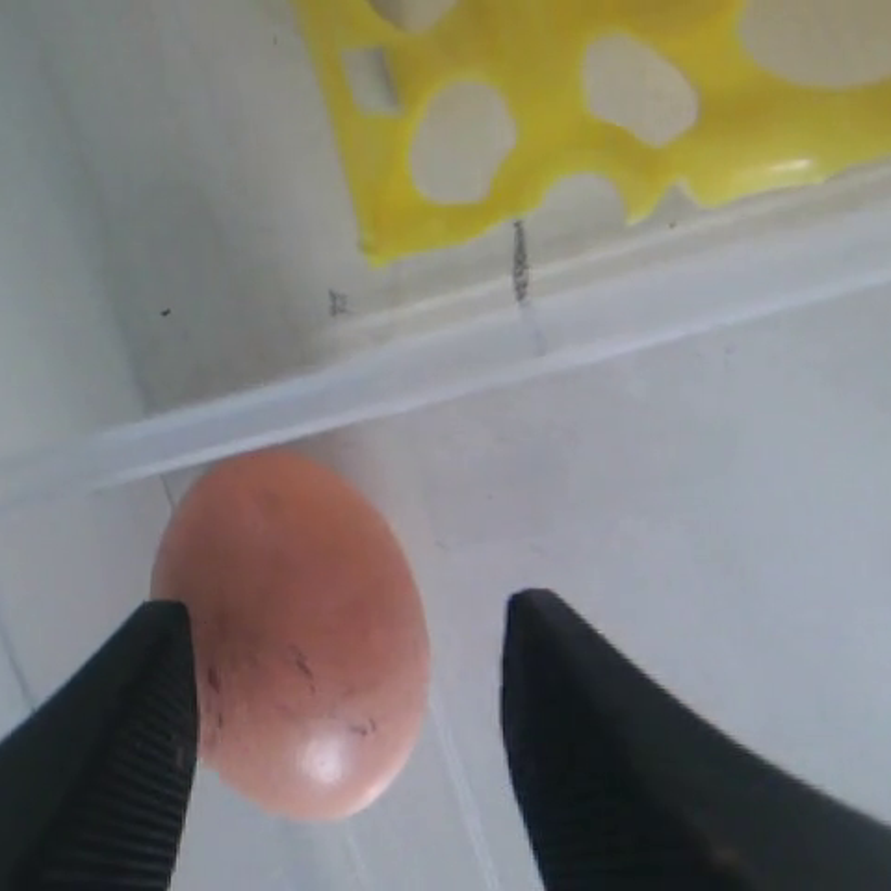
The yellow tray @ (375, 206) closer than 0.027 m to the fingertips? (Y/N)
N
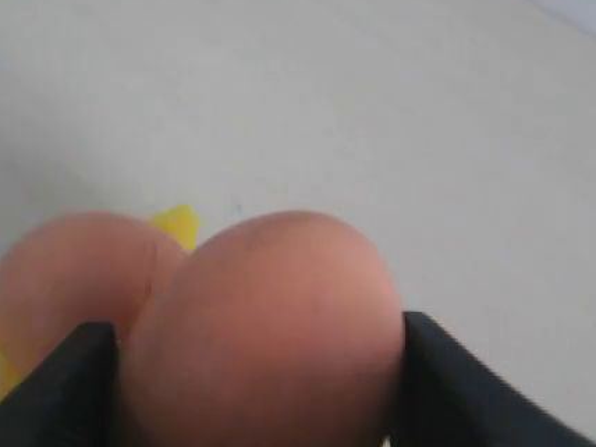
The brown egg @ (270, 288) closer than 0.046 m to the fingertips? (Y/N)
Y
